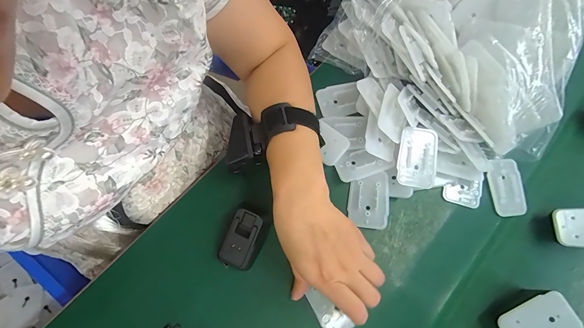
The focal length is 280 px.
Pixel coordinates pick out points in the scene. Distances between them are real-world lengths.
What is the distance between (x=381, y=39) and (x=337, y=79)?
0.245 feet

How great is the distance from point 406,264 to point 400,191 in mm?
82

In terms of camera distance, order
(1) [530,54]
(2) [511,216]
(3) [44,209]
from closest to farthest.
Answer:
(3) [44,209]
(1) [530,54]
(2) [511,216]

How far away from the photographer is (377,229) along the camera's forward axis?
318 mm

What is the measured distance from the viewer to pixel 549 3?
296mm

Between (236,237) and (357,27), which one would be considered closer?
(236,237)

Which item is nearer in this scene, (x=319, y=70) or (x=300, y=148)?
(x=300, y=148)

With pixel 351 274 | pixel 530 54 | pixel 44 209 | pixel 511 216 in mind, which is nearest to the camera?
pixel 44 209

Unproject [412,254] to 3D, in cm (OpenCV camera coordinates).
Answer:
(13.8, 10.3, 31.5)

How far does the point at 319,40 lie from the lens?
15.27 inches

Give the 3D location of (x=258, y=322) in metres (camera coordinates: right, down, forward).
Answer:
(-0.035, 0.168, 0.294)

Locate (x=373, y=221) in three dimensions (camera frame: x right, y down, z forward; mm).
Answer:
(93, 65, 316)

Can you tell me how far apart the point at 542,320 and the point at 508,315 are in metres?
0.029

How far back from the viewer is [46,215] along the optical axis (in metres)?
0.195

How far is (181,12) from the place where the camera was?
0.202 m

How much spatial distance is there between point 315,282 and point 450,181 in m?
0.212

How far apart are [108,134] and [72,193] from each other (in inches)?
2.04

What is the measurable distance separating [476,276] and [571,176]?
0.225 meters

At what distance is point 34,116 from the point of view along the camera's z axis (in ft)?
0.518

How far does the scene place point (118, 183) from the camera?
236 mm

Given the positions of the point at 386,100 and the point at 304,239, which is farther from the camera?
the point at 386,100

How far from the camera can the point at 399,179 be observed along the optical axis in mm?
317

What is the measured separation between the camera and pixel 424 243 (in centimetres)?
32.0
